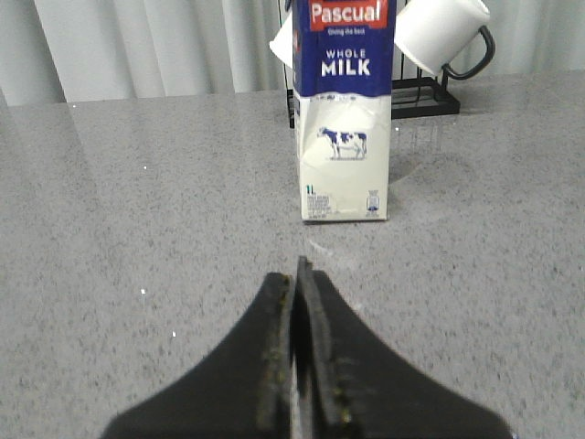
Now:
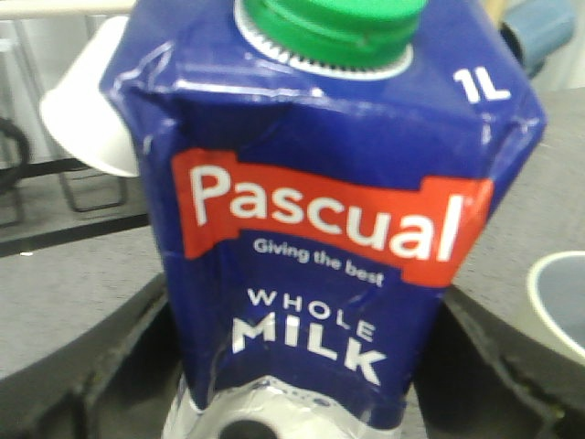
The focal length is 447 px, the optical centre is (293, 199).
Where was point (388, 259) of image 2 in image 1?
moved
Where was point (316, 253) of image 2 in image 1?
moved
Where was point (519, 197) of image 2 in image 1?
out of view
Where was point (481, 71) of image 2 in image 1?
out of view
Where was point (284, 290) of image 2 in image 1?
moved
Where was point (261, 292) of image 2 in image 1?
moved
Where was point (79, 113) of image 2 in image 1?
[416, 27]
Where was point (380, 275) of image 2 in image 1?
moved
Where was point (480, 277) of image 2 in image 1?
out of view
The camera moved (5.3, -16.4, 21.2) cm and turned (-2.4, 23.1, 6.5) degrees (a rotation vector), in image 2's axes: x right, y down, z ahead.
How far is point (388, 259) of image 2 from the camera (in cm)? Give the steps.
Match in image 1: it moved, so can't triangulate
Depth ≈ 7.1 cm
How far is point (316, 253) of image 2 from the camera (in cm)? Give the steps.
Match in image 1: it moved, so can't triangulate
Depth ≈ 7.4 cm
